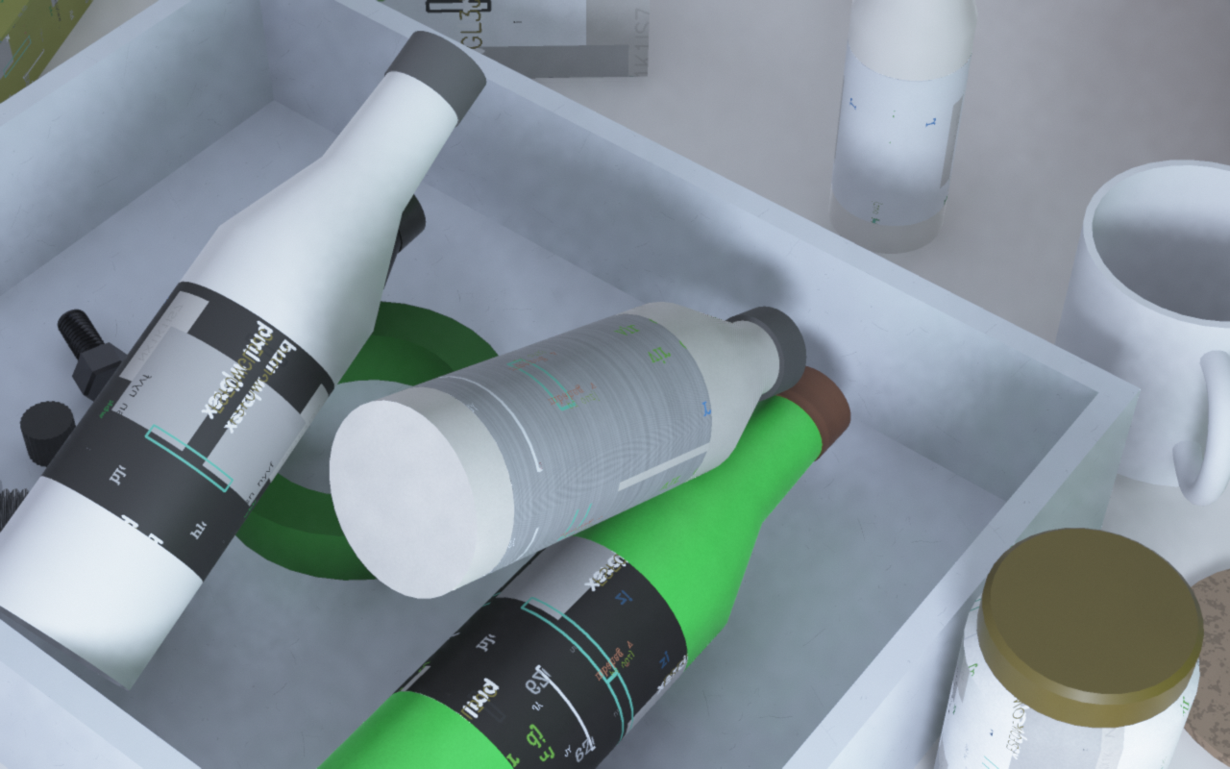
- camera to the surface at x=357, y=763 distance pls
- 0.601 meters
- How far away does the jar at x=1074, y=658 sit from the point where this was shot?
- 0.560 meters
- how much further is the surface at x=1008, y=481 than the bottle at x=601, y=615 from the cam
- 0.100 meters
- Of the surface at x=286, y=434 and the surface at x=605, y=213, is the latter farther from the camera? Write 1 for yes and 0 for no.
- 1
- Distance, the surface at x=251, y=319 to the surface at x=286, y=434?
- 0.039 meters
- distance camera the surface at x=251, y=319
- 0.651 meters
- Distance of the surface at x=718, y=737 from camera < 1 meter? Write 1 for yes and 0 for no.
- 1
